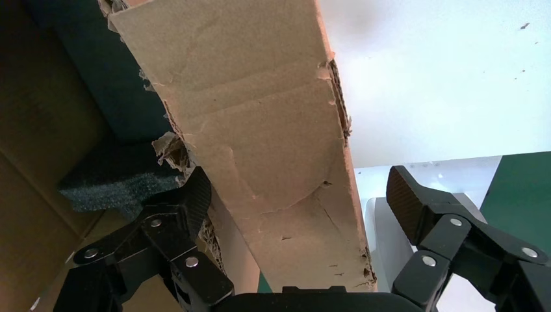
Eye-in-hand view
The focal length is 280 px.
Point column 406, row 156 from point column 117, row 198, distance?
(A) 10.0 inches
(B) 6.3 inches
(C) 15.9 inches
(C) 15.9 inches

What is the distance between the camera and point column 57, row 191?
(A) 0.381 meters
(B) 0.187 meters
(A) 0.381 meters

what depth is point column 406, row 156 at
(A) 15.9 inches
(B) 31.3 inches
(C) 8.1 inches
(A) 15.9 inches

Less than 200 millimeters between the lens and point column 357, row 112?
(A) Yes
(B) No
(B) No

